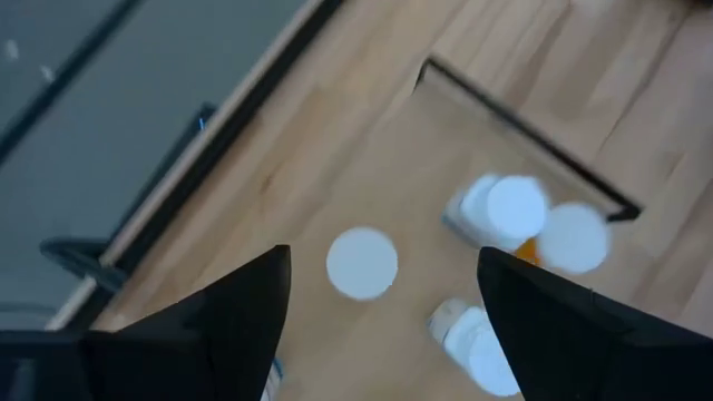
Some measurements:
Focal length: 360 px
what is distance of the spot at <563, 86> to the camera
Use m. Approximately 0.47 meters.
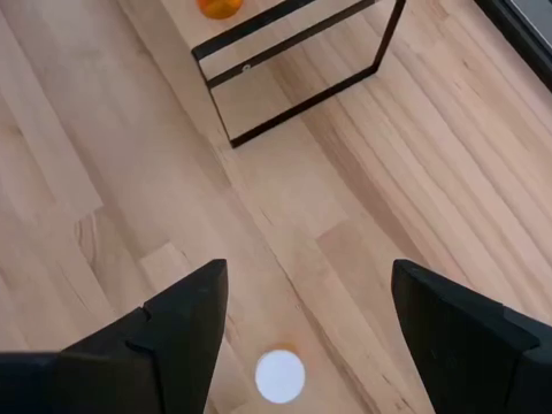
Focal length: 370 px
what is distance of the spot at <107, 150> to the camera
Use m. Approximately 0.45 meters.
